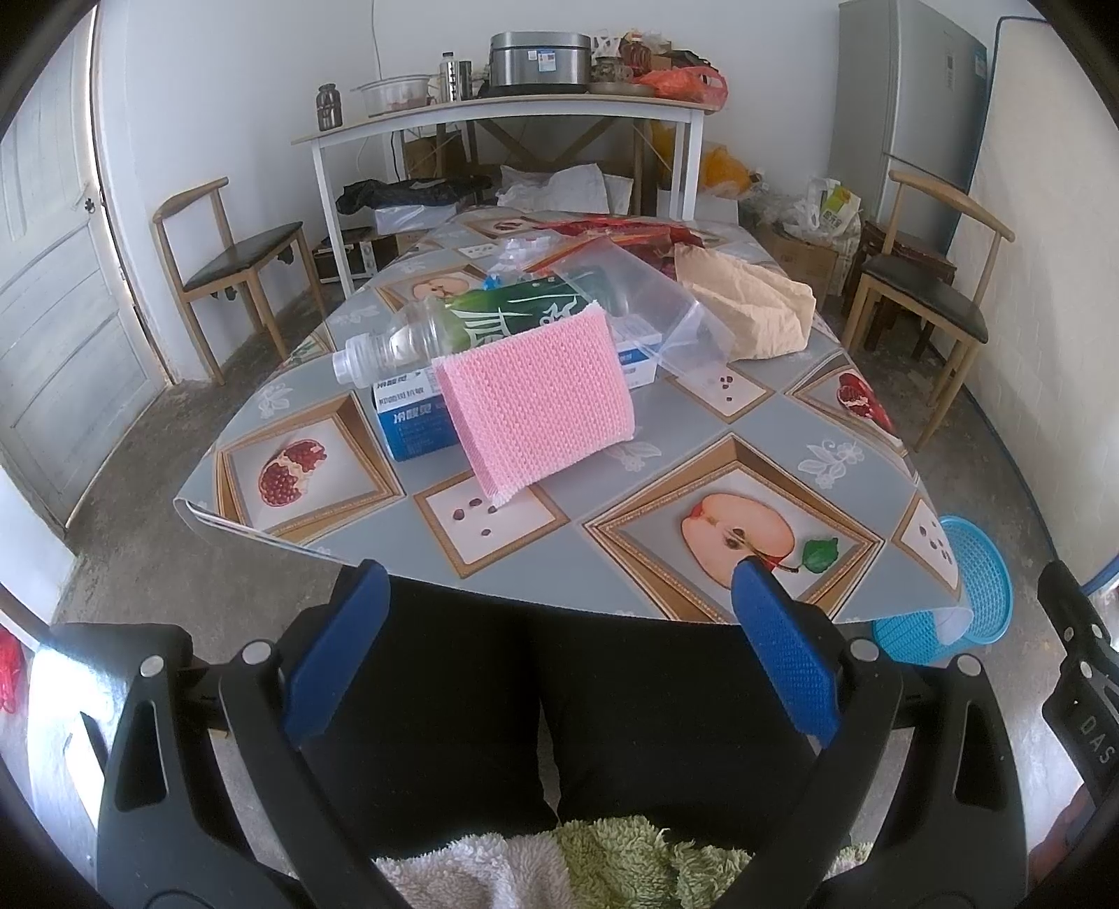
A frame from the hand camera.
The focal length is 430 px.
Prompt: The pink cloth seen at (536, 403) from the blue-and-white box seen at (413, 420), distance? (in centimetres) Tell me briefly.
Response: They're about 8.1 cm apart.

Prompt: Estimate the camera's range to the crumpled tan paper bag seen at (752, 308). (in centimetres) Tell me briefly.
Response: It's about 32.7 cm away.

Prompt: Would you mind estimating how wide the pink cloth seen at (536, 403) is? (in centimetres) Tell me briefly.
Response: Best guess: 10.9 cm.

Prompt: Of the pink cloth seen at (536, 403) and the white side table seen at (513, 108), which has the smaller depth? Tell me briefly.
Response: The pink cloth is nearer the lens.

